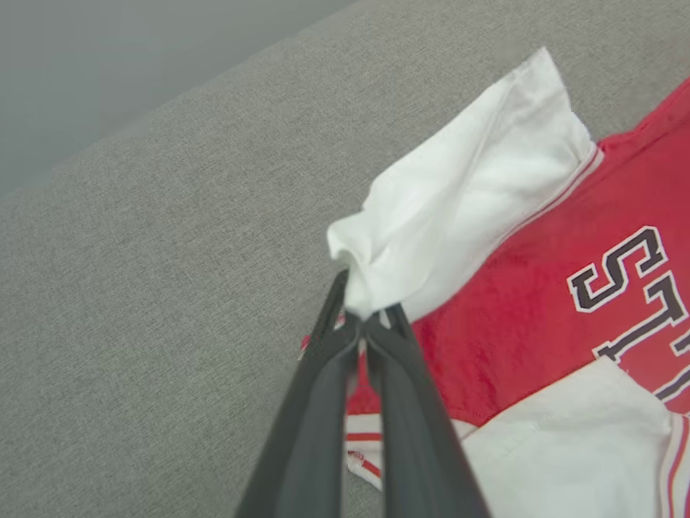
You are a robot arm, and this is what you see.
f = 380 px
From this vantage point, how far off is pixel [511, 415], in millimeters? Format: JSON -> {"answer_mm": 187}
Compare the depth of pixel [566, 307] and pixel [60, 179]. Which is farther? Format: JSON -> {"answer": "pixel [60, 179]"}
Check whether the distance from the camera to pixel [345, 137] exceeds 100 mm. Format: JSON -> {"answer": true}
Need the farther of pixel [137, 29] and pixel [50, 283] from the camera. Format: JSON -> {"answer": "pixel [137, 29]"}
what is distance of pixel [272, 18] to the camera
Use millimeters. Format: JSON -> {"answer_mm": 490}
